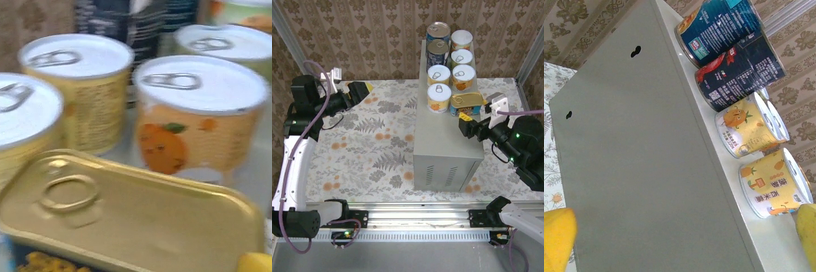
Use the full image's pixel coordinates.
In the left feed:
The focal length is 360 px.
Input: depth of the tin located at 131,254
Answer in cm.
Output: roughly 12.6 centimetres
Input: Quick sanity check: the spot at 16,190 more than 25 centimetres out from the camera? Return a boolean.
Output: false
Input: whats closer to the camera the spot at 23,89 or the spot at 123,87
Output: the spot at 23,89
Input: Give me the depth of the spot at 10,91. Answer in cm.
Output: roughly 19.0 centimetres
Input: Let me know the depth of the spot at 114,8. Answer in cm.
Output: roughly 25.9 centimetres
